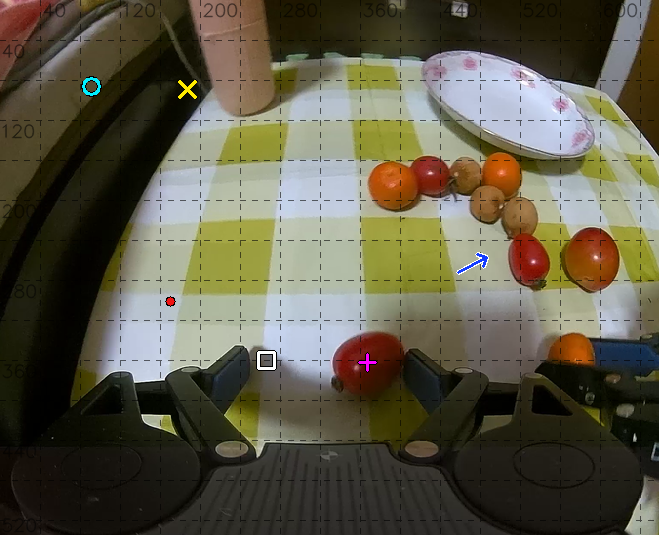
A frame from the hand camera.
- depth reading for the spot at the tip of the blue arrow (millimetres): 191
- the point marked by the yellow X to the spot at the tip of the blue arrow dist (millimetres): 342
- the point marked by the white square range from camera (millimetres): 161
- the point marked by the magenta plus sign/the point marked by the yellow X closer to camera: point marked by the magenta plus sign
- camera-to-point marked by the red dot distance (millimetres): 179
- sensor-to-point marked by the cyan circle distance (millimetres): 170
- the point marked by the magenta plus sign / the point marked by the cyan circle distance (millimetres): 276
